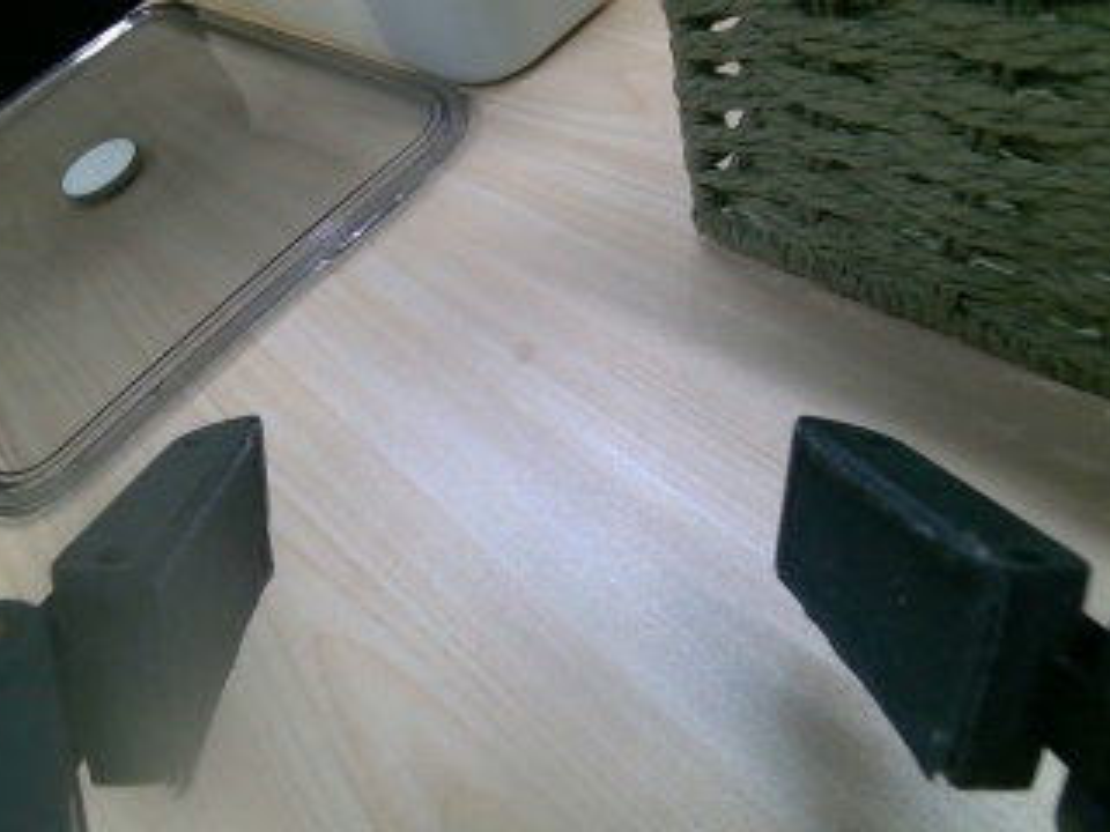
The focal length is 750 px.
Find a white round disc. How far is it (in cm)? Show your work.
Position in the image: (102, 168)
Edge pixels: (67, 196), (133, 146)
Size in the image = √((133 - 67)² + (196 - 146)²) = 83 px
Real size ≈ 3.5 cm
Distance = focal length · real size / size in the image = 750 · 3.5 / 83 = 31.6 cm
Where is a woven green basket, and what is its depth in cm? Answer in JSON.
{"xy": [941, 147], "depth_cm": 12.2}
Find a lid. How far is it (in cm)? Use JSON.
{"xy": [119, 216], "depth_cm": 29.9}
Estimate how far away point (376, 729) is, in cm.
14.5
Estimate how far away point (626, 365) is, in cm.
17.2
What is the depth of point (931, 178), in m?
0.13
